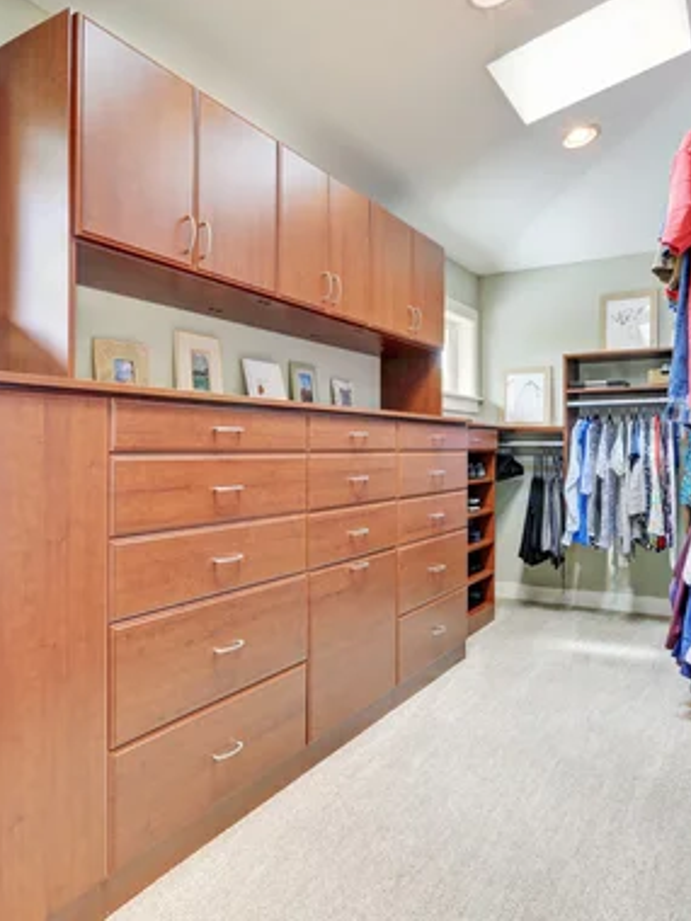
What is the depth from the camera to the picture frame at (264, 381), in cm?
269.9
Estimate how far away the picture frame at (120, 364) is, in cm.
209.6
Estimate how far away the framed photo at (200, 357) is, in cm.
240.0
